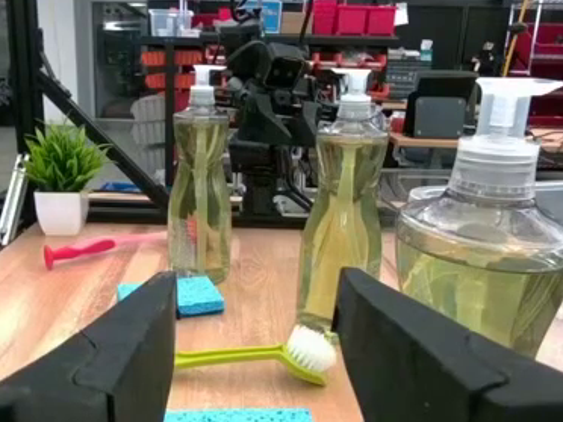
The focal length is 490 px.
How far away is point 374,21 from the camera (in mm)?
2314

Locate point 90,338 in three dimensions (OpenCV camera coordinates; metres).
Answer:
(-0.028, 0.019, 0.068)

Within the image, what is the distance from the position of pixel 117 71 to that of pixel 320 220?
5.230 metres

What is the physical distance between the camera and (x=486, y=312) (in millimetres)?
202

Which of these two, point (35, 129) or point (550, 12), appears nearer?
point (35, 129)

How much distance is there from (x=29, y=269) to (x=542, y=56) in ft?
17.049

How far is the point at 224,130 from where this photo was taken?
533 mm

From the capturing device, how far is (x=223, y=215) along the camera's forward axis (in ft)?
1.856

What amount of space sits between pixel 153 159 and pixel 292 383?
2.610 metres

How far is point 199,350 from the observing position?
436mm

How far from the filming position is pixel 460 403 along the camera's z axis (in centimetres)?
6.6

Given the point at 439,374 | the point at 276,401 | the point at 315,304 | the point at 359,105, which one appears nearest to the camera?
the point at 439,374

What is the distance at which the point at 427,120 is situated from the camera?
239.5 centimetres

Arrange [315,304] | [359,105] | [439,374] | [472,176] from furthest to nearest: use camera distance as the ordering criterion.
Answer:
[315,304] → [359,105] → [472,176] → [439,374]

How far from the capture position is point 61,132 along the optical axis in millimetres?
674

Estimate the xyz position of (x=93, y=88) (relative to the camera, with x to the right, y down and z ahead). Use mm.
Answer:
(-2060, -1345, 5088)

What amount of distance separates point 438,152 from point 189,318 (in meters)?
2.141

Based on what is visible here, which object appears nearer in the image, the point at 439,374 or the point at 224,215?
the point at 439,374

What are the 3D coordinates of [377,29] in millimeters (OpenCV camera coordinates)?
(431, -834, 2320)

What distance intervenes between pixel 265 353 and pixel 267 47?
382 mm

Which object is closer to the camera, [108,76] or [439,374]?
[439,374]

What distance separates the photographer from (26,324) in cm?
44.5

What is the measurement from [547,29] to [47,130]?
5.194 meters
